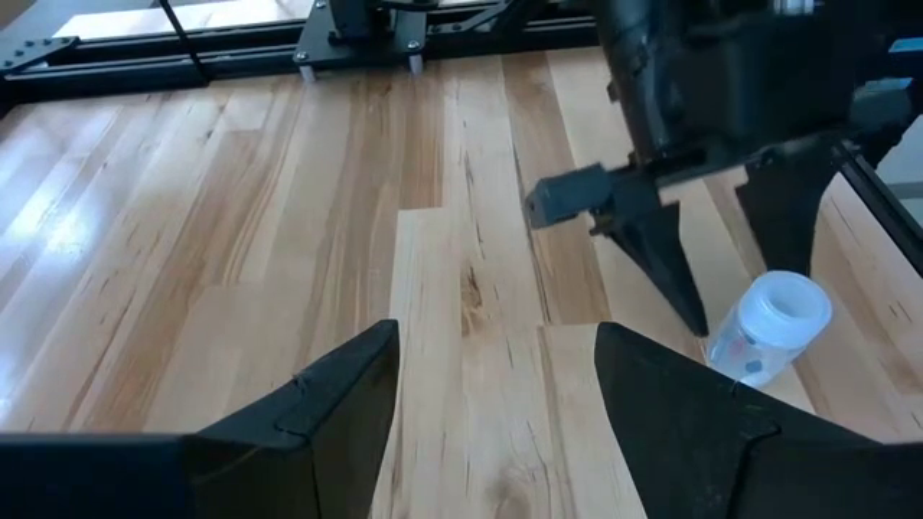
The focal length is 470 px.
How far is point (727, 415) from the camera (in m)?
0.06
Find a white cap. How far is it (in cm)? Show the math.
Location: (786, 309)
Opposite edges: (755, 339), (812, 282)
Size in the image = sqrt((812 - 755)**2 + (339 - 282)**2) = 81 px
Real size ~ 3.6 cm
Depth = focal length * real size / size in the image = 470 * 3.6 / 81 = 20.9 cm
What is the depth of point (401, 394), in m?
0.26
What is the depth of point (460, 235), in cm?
33.0
